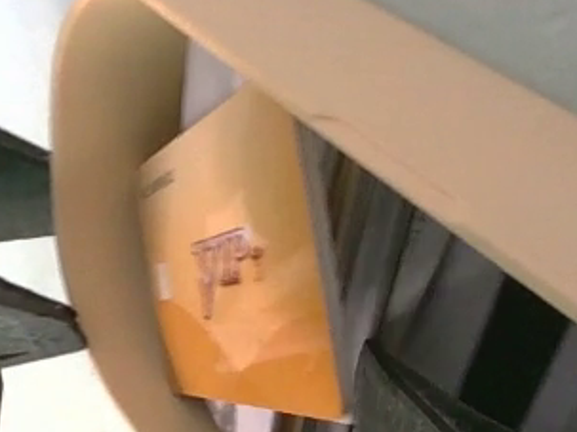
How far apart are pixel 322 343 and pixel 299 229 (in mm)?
19

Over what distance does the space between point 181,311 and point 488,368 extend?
0.068 meters

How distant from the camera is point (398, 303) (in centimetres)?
13.9

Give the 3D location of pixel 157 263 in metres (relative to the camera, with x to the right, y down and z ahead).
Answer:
(-0.031, 0.011, 0.187)

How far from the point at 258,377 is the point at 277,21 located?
0.062 meters

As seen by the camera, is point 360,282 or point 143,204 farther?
point 143,204

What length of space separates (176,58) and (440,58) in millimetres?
66

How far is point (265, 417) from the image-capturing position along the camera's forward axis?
15.8 centimetres

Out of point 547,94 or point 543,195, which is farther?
point 547,94

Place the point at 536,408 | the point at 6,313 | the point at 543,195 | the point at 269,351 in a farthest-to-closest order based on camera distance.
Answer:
the point at 6,313 > the point at 269,351 > the point at 536,408 > the point at 543,195

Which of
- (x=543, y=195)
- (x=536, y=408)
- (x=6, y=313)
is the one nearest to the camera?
(x=543, y=195)

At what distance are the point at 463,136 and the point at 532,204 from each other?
0.016 metres

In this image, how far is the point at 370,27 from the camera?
0.136 meters

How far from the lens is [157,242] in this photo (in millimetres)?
184

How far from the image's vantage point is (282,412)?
14.5 cm

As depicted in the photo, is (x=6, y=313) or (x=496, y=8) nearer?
(x=496, y=8)

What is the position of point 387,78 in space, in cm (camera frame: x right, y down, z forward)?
(1.3, -1.9, 12.0)

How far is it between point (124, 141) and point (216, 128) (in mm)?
43

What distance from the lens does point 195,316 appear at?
0.168 m

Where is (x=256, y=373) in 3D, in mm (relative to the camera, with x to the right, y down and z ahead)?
(-6, 29, 149)

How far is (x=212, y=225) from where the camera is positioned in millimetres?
156

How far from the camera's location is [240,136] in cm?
14.3

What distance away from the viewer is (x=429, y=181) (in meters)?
0.097
